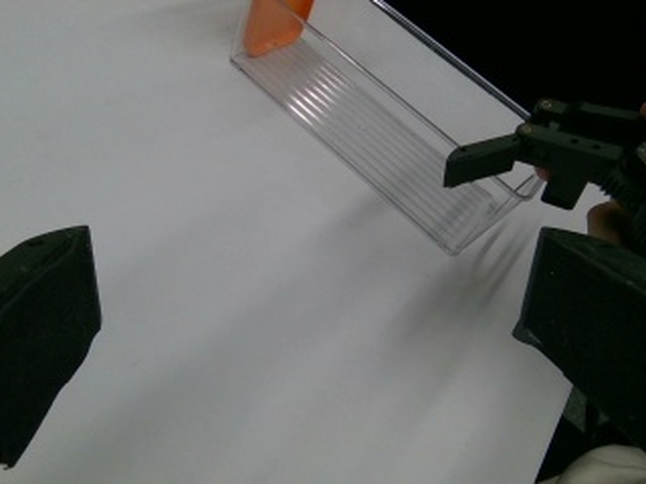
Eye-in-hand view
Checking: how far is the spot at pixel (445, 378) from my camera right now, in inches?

around 11.0 inches

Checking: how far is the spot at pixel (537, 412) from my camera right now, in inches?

around 11.5 inches

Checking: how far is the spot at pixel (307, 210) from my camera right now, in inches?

around 12.3 inches

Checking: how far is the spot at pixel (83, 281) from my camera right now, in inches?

around 3.3 inches

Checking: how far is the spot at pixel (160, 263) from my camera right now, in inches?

around 9.8 inches

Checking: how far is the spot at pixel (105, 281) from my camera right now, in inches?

around 9.1 inches

